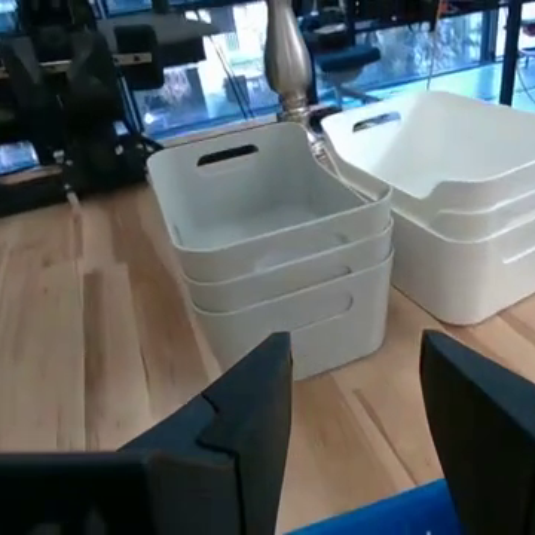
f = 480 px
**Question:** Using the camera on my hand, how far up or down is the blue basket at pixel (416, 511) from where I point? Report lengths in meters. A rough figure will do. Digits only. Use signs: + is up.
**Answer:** -0.10

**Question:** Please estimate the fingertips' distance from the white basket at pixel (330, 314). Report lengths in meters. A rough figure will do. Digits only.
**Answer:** 0.21

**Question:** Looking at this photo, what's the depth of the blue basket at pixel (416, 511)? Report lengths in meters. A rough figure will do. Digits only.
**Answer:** 0.19

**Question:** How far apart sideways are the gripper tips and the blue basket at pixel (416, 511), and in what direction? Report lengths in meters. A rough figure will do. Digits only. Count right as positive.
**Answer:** 0.03

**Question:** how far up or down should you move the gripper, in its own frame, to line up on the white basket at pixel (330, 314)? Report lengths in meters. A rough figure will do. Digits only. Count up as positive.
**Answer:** -0.08

